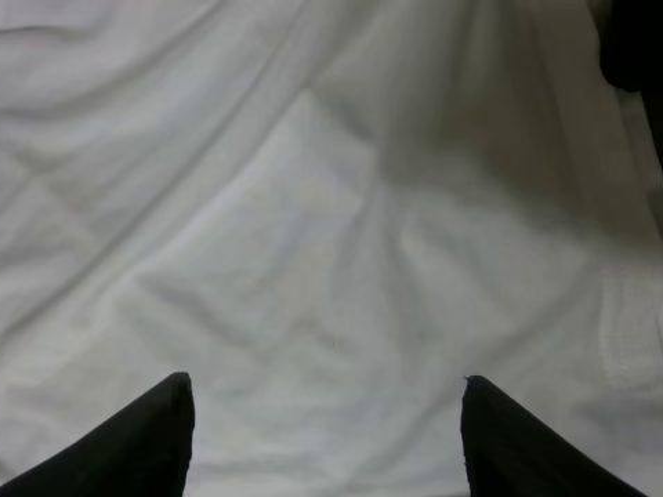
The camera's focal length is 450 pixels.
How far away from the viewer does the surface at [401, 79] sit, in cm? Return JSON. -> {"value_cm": 18.9}
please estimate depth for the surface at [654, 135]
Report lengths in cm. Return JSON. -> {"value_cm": 16.2}
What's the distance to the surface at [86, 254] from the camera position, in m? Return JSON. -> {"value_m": 0.256}
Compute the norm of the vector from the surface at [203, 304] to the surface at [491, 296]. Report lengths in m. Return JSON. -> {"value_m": 0.140}
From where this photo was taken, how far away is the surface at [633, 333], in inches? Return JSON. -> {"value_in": 6.6}
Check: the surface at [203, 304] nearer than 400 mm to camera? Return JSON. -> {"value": true}
